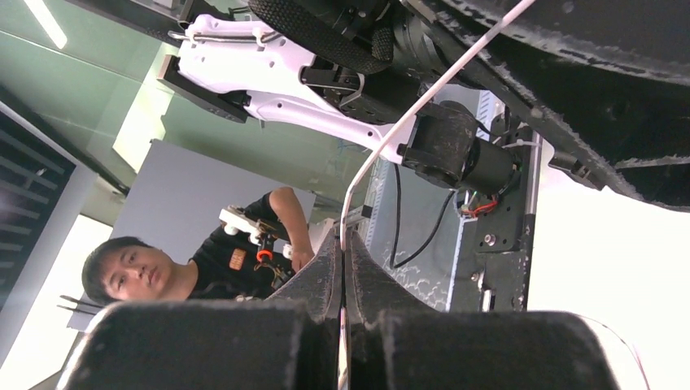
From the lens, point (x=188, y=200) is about 2.04 meters away.
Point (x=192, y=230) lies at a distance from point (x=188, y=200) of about 0.19 meters.
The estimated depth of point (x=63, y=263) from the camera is 3.00 meters.
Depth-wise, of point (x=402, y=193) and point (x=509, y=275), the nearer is point (x=509, y=275).
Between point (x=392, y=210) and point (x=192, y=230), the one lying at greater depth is point (x=192, y=230).
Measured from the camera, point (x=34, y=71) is 2.12 meters away.
